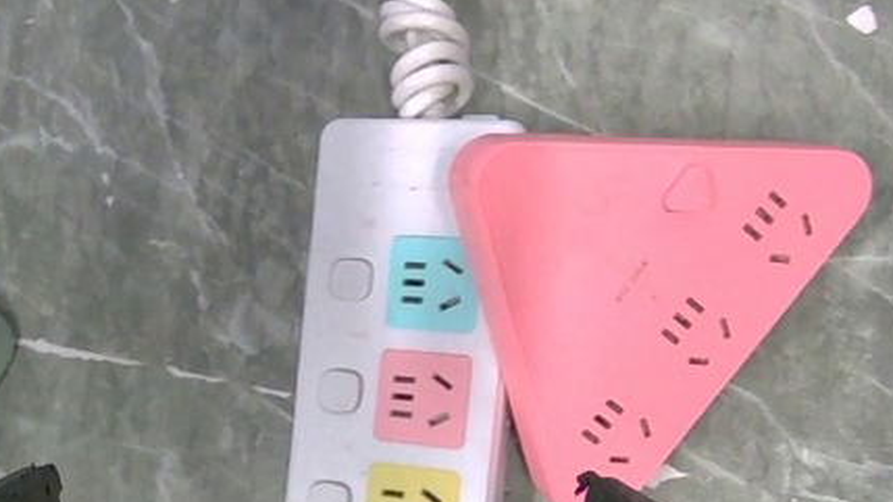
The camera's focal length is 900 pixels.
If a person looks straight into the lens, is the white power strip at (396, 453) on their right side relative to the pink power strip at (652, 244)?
yes
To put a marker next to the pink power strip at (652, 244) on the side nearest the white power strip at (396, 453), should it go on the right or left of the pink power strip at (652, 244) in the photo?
left
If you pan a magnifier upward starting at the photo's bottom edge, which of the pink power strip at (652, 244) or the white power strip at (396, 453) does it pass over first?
the white power strip
